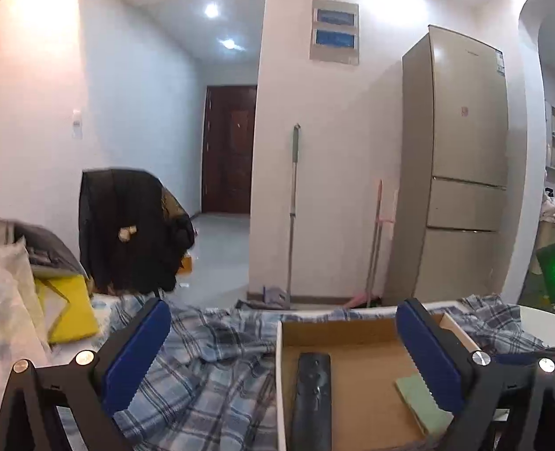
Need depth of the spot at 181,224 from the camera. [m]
1.366
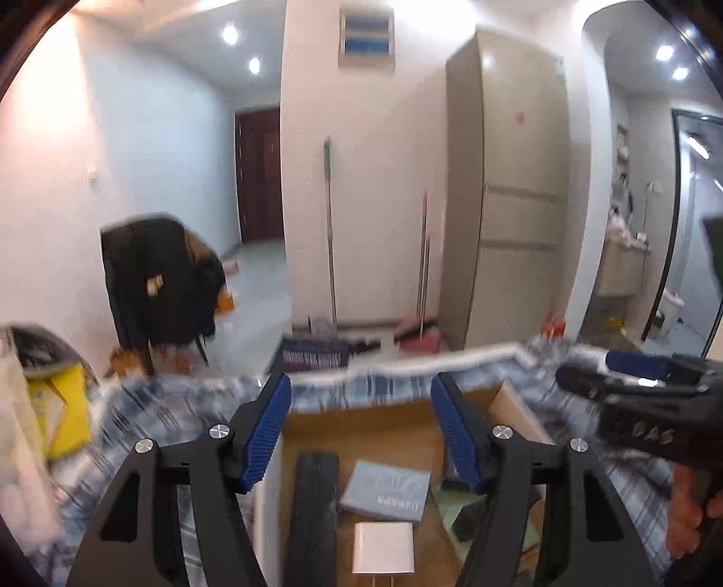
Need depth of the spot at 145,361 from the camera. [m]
1.231
